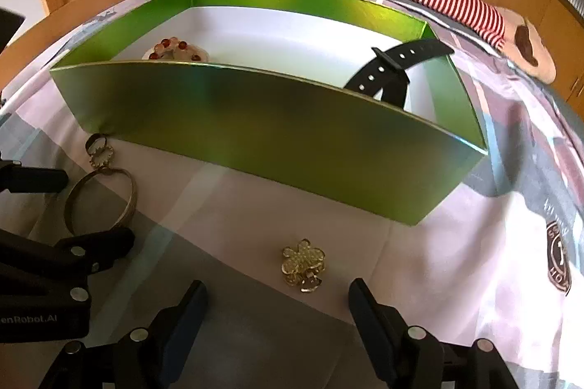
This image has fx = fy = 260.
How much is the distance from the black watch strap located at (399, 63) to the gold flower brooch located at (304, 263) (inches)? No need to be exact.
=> 4
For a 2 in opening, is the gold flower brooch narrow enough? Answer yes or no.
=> yes
